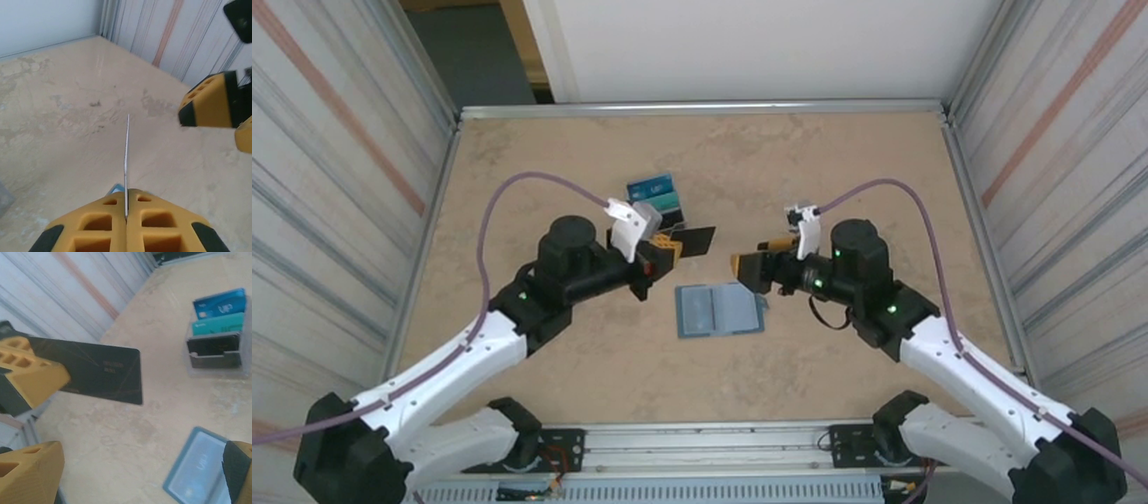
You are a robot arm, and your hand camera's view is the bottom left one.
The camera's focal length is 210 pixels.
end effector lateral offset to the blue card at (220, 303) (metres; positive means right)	0.129
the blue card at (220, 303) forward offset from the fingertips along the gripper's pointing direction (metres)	0.304
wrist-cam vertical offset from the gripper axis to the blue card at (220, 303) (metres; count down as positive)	-0.024
